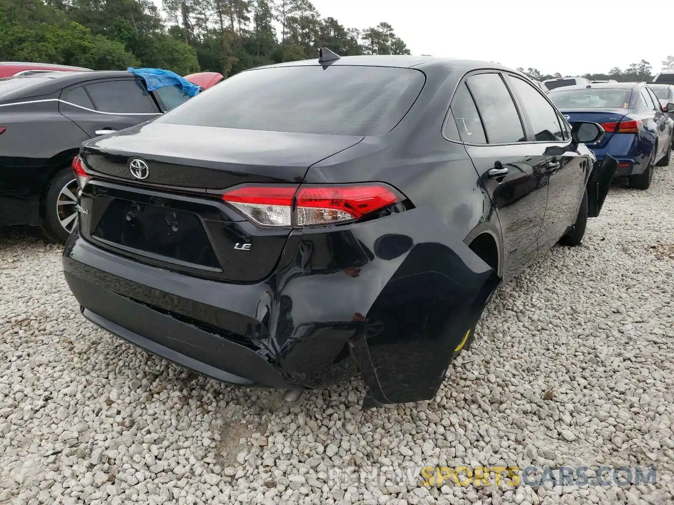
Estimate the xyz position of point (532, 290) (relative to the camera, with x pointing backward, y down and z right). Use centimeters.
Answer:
(-355, 29, 146)

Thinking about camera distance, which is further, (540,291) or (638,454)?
(540,291)

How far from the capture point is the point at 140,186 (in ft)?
5.84

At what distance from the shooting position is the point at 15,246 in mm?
4141

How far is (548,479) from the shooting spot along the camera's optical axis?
1.84 metres

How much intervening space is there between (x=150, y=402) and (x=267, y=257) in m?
1.12

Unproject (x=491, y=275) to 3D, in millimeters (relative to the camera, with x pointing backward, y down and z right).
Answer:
(-1896, 93, 616)

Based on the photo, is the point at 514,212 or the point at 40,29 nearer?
the point at 514,212

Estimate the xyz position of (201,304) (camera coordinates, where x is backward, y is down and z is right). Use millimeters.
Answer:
(-1671, 185, -475)

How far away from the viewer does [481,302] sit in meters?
1.91

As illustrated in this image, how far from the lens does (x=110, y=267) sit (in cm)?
194

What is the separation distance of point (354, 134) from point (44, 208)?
10.2ft

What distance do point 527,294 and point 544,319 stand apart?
391 mm

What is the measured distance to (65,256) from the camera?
2164 mm

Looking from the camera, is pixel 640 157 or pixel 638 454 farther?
pixel 640 157

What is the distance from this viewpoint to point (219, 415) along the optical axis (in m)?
2.12

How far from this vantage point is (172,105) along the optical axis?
513cm

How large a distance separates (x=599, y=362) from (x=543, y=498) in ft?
3.80

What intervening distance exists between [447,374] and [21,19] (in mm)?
51639

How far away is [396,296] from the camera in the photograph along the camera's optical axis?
64.2 inches

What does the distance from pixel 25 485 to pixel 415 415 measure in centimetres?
157

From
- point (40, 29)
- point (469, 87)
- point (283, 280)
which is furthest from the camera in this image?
point (40, 29)

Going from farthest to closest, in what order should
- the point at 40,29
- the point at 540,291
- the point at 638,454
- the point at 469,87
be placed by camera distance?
the point at 40,29 > the point at 540,291 > the point at 469,87 > the point at 638,454
